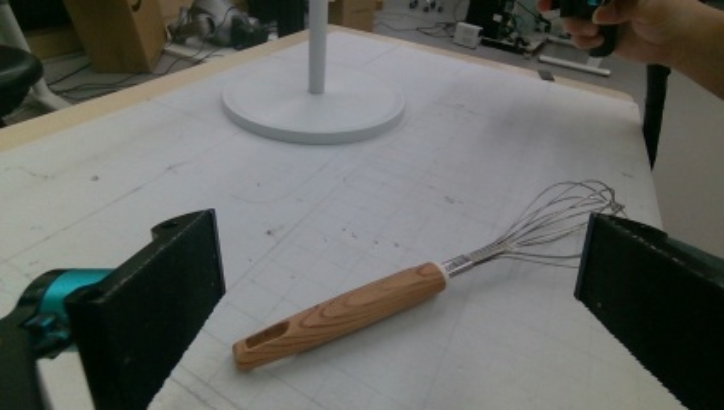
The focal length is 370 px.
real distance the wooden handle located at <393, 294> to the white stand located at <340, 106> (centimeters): 26.0
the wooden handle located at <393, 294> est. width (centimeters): 1.9
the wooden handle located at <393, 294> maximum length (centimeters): 12.0
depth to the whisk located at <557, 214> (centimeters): 31.0
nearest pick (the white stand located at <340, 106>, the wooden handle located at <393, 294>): wooden handle
